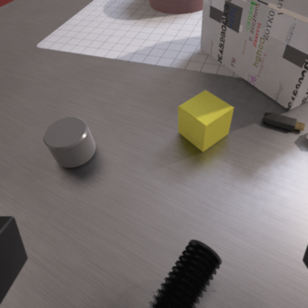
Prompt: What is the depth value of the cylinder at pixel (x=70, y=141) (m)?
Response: Estimated at 0.188 m.

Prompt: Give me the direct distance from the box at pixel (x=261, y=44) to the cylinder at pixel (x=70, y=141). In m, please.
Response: Roughly 0.184 m in a straight line.

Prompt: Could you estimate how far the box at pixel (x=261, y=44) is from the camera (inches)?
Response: That's 8.6 in.

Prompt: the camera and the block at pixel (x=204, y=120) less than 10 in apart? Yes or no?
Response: Yes.

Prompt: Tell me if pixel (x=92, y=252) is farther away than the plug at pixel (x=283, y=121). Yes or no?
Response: No.

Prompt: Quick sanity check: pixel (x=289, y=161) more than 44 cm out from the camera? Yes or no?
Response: No.

